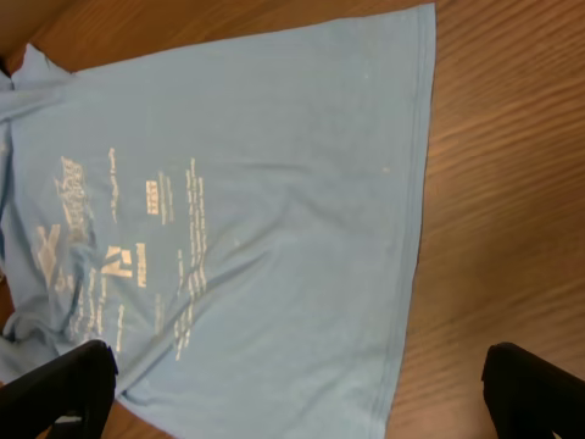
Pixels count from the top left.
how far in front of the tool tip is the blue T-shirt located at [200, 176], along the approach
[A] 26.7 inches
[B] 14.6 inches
[B] 14.6 inches
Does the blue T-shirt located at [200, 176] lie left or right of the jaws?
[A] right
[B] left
[B] left
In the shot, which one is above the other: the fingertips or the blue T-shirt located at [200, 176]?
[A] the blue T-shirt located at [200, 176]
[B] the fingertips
[A] the blue T-shirt located at [200, 176]
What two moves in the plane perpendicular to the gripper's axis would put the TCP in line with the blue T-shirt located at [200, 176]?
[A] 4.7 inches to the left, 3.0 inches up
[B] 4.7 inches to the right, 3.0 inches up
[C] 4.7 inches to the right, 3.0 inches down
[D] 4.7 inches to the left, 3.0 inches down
[D] 4.7 inches to the left, 3.0 inches down
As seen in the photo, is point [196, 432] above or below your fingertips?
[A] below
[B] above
[A] below
